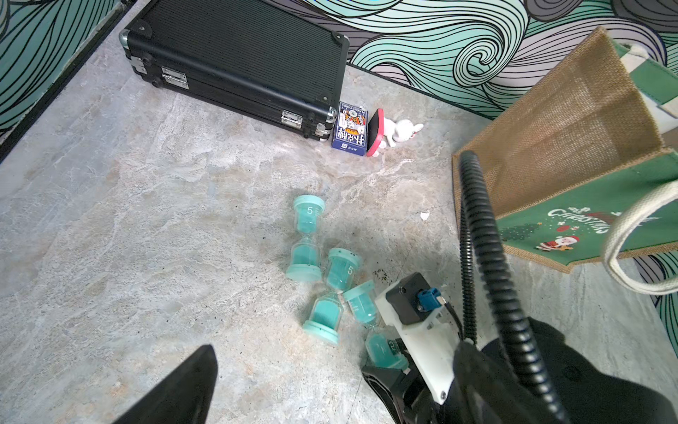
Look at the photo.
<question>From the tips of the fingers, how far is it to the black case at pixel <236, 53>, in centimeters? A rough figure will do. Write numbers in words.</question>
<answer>forty centimetres</answer>
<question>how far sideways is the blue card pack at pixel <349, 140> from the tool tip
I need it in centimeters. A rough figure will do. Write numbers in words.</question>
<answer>right by three centimetres</answer>
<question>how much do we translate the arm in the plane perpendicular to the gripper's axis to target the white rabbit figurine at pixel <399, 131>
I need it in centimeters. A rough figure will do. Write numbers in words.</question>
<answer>right by twelve centimetres, then up by two centimetres</answer>
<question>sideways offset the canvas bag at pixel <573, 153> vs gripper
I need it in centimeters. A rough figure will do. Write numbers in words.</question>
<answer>right by twenty-nine centimetres</answer>
